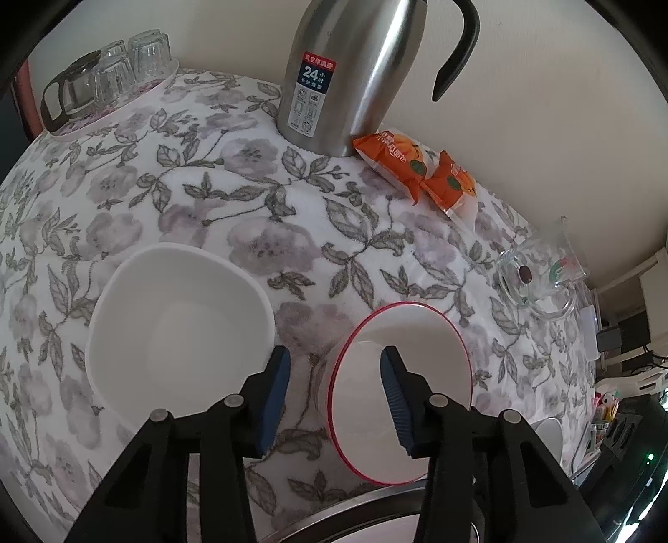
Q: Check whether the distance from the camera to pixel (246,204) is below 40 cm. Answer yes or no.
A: yes
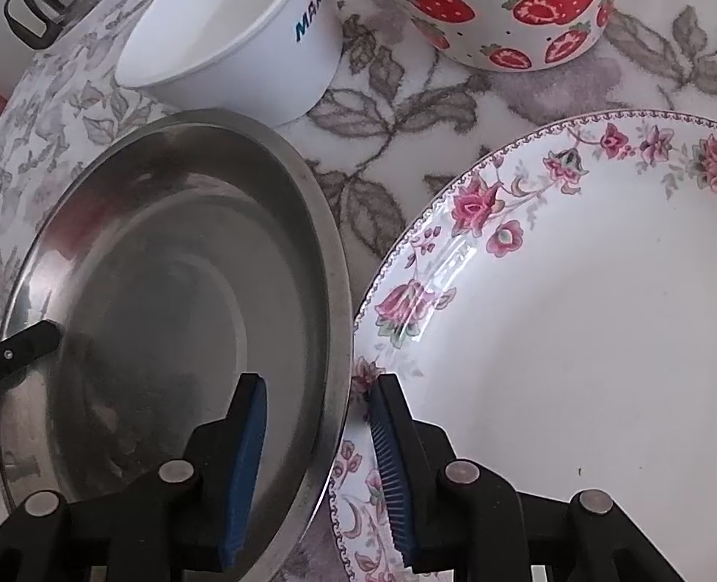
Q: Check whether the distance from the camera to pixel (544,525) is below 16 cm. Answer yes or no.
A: yes
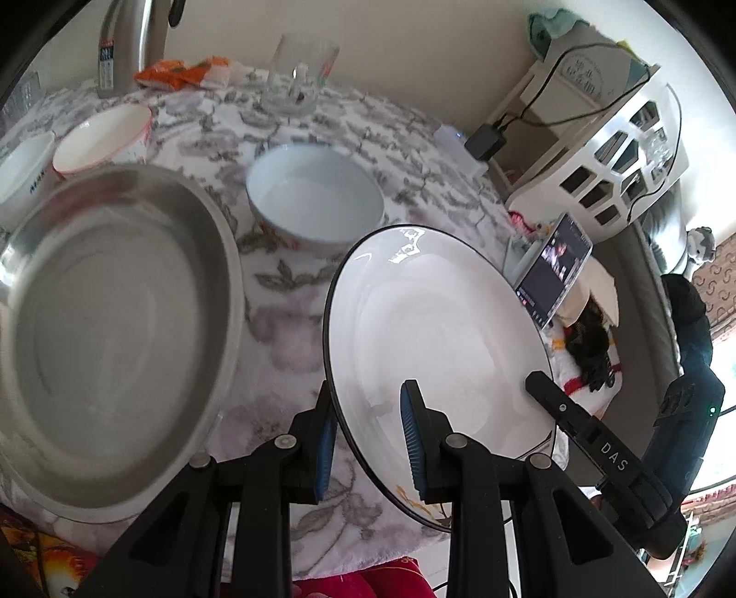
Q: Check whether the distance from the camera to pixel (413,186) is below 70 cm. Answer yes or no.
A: yes
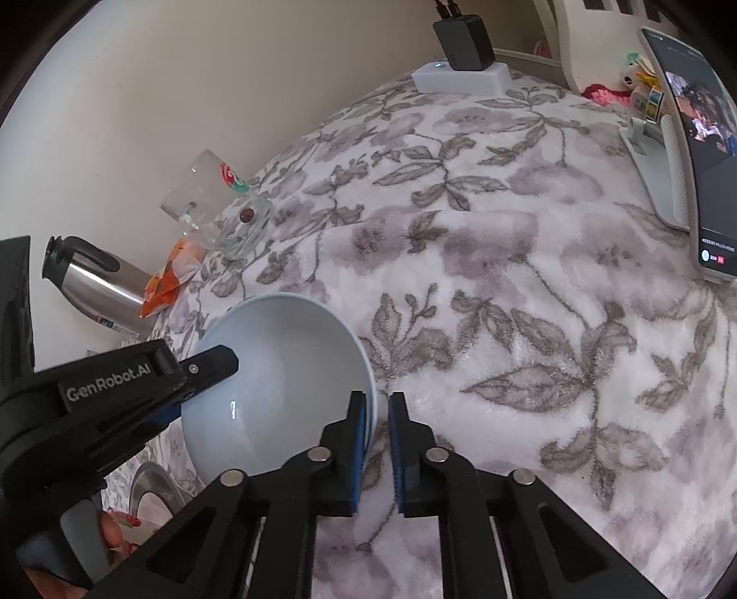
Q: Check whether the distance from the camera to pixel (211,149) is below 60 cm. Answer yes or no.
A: yes
